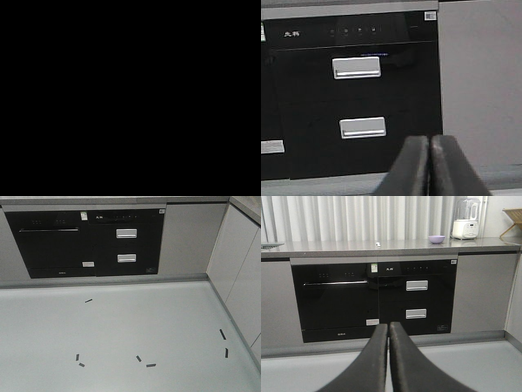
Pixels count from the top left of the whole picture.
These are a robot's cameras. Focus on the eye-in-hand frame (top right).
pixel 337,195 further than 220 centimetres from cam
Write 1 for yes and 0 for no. 0
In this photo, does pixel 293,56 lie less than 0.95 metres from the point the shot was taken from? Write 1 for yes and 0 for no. 0
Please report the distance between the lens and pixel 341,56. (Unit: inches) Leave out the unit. 59.5
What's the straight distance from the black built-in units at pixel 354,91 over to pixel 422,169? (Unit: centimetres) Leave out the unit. 147.4
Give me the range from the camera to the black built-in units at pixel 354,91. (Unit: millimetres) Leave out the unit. 1564
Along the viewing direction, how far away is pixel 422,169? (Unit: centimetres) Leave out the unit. 9.7
